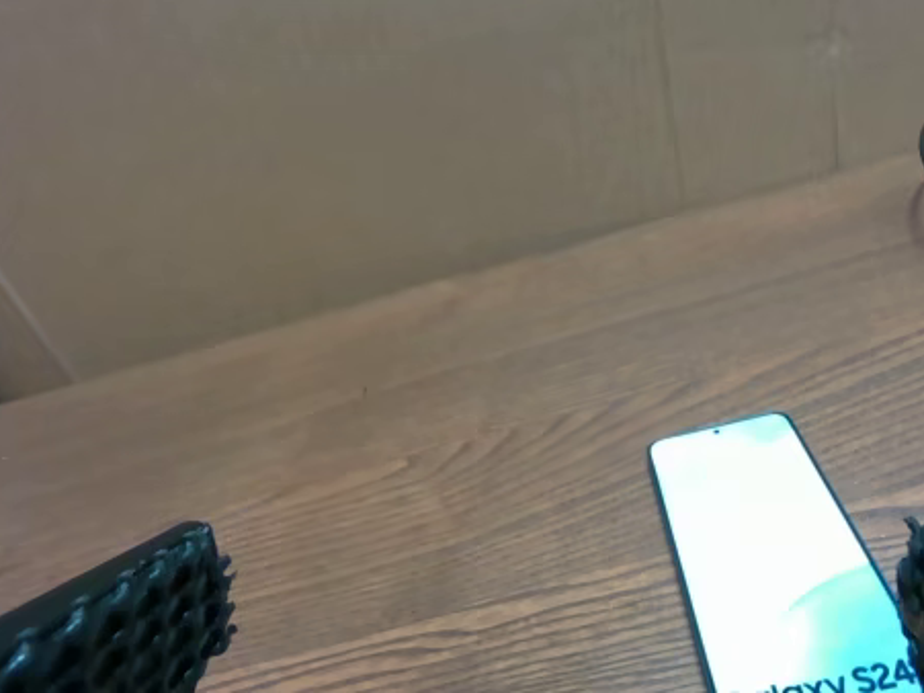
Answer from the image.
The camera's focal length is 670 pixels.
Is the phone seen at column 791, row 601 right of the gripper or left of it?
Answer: right
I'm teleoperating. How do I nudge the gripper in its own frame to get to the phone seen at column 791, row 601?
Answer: right: 9.6 cm, down: 13.6 cm, forward: 11.2 cm
